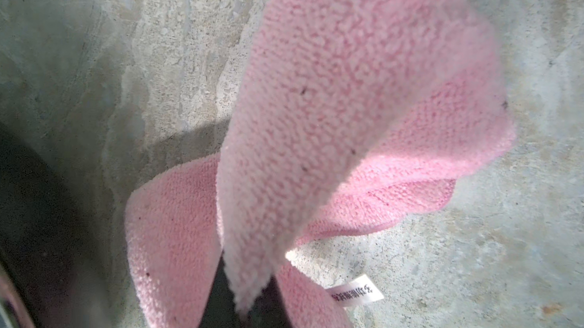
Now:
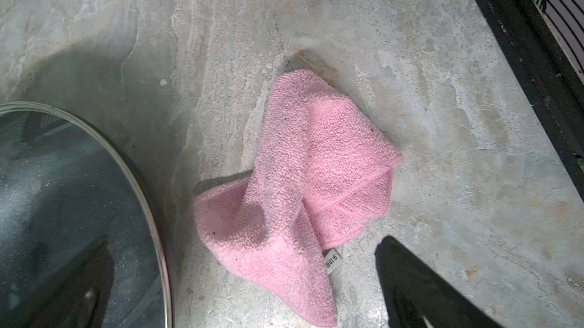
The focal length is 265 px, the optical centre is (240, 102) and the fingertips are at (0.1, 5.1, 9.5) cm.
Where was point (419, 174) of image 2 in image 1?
[509, 172]
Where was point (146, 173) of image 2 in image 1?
[60, 145]
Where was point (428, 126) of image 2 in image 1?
[547, 95]
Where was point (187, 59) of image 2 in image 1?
out of view
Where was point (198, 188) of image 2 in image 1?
[146, 170]
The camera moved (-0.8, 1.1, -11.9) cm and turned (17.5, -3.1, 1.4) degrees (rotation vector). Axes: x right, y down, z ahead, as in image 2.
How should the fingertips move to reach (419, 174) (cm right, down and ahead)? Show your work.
In image 1: (509, 172)
Lens distortion: small
With the camera's turn undone = (509, 172) rotated by (-17.5, 3.1, -1.4) degrees = (586, 269)
Shift in x = 586 - 419 = 167 px
Pixels from centre = 586 - 240 = 346 px
Depth = (focal length · move right - pixels from centre · move ahead) / shift = (265 · (-0.8) - 346 · (-11.9)) / 167 = (-212 - (-4117.4)) / 167 = 3905.4 / 167 = 23.4 cm
Right of the camera ≈ 15.8 cm
Down from the camera ≈ 6.0 cm
Offset = (right, down, depth) - fingertips = (15.8, 6.0, 23.4) - (0.1, 5.1, 9.5) = (15.7, 0.9, 13.9) cm
Between the fingers? no
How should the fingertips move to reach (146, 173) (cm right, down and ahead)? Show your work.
In image 1: (60, 145)
Lens distortion: small
With the camera's turn undone = (60, 145) rotated by (-17.5, 3.1, -1.4) degrees = (65, 237)
Shift in x = 65 - 146 = -81 px
Pixels from centre = 65 - 240 = -175 px
Depth = (focal length · move right - pixels from centre · move ahead) / shift = (265 · (-0.8) - (-175) · (-11.9)) / (-81) = (-212 - 2082.5) / (-81) = -2294.5 / (-81) = 28.3 cm
Right of the camera ≈ -10.1 cm
Down from the camera ≈ 7.1 cm
Offset = (right, down, depth) - fingertips = (-10.1, 7.1, 28.3) - (0.1, 5.1, 9.5) = (-10.2, 2.0, 18.8) cm
Between the fingers? no
